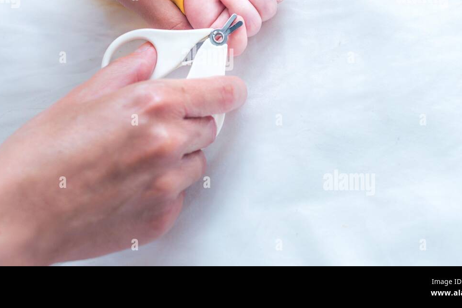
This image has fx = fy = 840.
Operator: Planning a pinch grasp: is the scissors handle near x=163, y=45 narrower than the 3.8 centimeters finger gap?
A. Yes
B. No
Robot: A
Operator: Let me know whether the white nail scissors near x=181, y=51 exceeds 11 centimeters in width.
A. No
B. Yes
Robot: A
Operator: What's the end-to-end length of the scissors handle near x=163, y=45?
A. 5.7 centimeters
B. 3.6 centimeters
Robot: A
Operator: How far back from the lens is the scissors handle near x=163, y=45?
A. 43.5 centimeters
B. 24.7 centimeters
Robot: A
